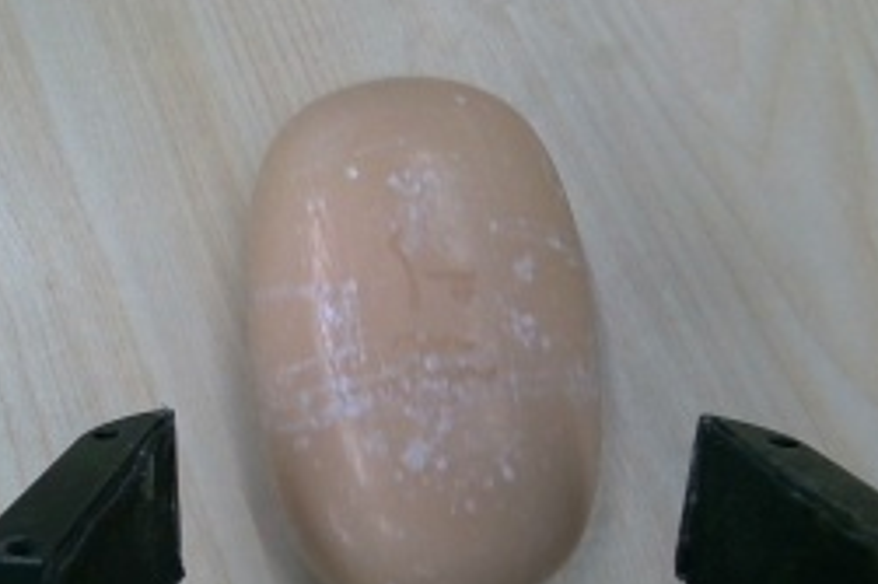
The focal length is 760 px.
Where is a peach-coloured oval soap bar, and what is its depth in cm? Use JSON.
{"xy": [421, 288], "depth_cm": 11.9}
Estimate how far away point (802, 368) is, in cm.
14.8
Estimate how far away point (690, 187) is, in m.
0.151
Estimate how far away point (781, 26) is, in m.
0.155
